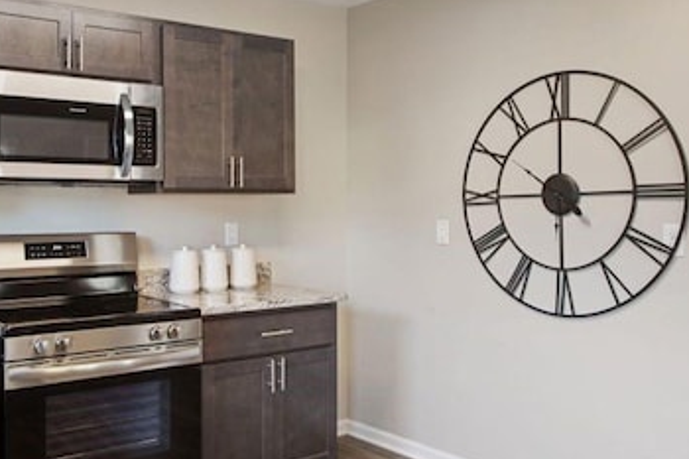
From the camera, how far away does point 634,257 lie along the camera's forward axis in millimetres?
3084

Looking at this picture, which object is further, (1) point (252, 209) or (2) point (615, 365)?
(1) point (252, 209)

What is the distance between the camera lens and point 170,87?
321cm

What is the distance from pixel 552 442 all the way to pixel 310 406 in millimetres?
1060

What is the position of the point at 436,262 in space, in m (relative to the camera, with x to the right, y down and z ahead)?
(0.46, 0.17, 3.89)

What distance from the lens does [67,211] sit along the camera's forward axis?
3.26m

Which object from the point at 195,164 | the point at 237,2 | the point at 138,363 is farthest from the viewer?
the point at 237,2

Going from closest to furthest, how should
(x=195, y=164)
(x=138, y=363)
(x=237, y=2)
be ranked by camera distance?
(x=138, y=363)
(x=195, y=164)
(x=237, y=2)

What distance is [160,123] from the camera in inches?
125

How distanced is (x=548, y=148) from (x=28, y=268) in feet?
7.53

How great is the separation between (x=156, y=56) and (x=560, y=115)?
1766mm

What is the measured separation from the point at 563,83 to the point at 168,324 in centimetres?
195

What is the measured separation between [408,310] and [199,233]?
1180 millimetres

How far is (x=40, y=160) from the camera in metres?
2.83

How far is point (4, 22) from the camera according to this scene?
2.76m

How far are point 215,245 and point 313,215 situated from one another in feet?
2.20

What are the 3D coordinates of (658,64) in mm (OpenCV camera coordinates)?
(1207, -644, 2985)

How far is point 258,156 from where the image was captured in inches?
139

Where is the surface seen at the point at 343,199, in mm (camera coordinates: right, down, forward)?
(-11, -176, 4389)

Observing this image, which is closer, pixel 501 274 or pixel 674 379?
pixel 674 379

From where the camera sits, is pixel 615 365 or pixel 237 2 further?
pixel 237 2

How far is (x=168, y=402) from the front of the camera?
2.90 metres

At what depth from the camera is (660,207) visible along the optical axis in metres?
3.00
